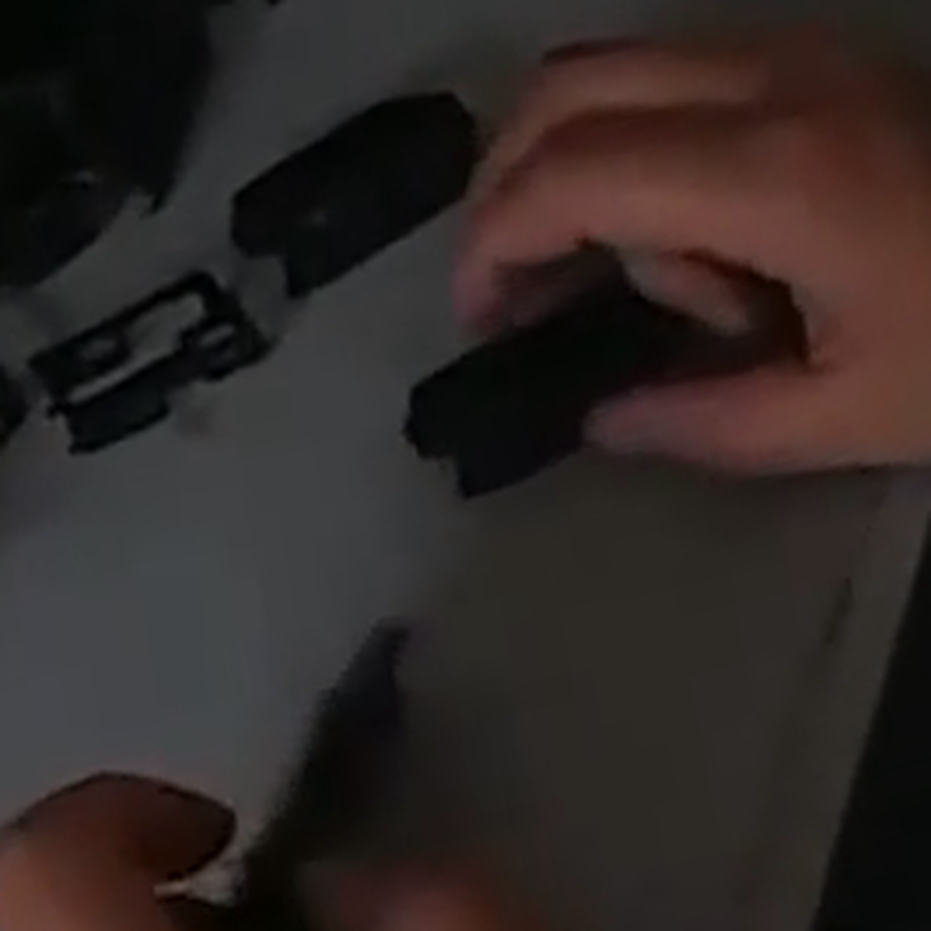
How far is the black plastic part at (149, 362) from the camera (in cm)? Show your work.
Opposite edges: (46, 414), (245, 305)
Real size ≈ 4.2 cm
Apparent size = √((245 − 46)² + (414 − 305)²) = 227 px
Focal length ≈ 2290 px
Depth = focal length × real size / apparent size = 2290 × 4.2 / 227 = 42.4 cm
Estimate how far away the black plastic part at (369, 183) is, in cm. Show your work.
Opposite edges: (245, 260), (471, 114)
Real size ≈ 5.1 cm
Apparent size = √((471 − 245)² + (260 − 114)²) = 269 px
Depth = focal length × real size / apparent size = 2290 × 5.1 / 269 = 43.4 cm
